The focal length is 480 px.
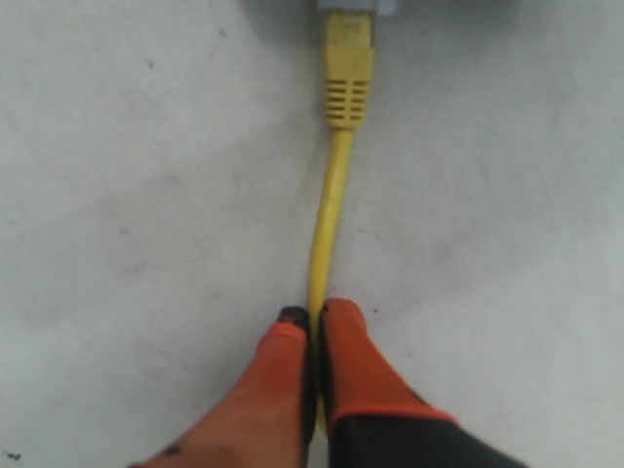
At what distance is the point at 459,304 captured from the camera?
0.147m

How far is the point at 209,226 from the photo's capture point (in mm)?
127

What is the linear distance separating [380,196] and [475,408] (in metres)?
0.077

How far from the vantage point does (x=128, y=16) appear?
0.375 ft

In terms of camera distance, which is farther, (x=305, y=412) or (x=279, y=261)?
(x=279, y=261)

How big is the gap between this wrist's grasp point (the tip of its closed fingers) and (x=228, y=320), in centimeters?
2.8

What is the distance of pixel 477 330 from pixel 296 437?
97mm

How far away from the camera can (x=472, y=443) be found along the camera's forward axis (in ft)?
0.207

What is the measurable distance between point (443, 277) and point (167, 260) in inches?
3.13

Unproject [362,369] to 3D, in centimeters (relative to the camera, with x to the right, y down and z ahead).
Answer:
(0.9, 2.7, 8.5)

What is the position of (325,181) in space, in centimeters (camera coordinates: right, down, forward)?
(0.4, -0.8, 12.7)

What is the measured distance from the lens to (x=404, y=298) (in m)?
0.143

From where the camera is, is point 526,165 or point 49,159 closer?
point 49,159

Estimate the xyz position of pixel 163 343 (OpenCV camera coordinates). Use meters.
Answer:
(-0.040, 0.035, 0.131)

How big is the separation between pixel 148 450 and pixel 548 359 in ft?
0.412

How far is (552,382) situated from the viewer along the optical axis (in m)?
0.159

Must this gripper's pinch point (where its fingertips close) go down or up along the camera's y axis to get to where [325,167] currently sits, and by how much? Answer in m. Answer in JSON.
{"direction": "up", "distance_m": 0.046}

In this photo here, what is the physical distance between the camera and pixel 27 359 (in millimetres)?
124

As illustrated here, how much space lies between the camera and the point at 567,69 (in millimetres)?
140

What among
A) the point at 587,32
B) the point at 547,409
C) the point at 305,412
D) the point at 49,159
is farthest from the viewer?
the point at 547,409

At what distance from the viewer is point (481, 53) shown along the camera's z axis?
134 mm

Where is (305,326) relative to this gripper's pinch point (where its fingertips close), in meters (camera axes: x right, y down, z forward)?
(-0.003, -0.009, -0.015)

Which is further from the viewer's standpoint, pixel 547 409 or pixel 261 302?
pixel 547 409

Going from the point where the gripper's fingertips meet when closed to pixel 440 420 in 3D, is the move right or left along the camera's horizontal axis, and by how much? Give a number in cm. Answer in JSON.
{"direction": "right", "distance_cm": 1.7}

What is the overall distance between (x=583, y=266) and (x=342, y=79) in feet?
0.333

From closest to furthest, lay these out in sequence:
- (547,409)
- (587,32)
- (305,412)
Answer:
(305,412)
(587,32)
(547,409)
